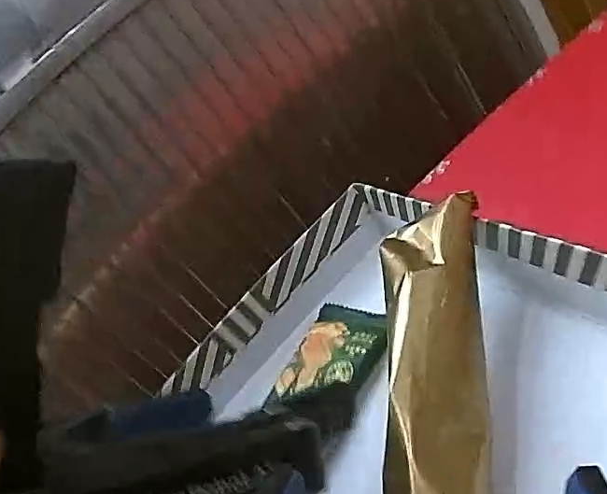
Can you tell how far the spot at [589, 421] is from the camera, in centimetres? 16.4 centimetres.
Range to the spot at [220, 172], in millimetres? The spot at [220, 172] sits about 514 millimetres away.
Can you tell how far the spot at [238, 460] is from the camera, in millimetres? Its depth is about 139 millimetres.
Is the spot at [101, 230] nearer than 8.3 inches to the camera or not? no
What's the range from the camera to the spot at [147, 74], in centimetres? 46.4 centimetres, roughly.
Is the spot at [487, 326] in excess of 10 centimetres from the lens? yes
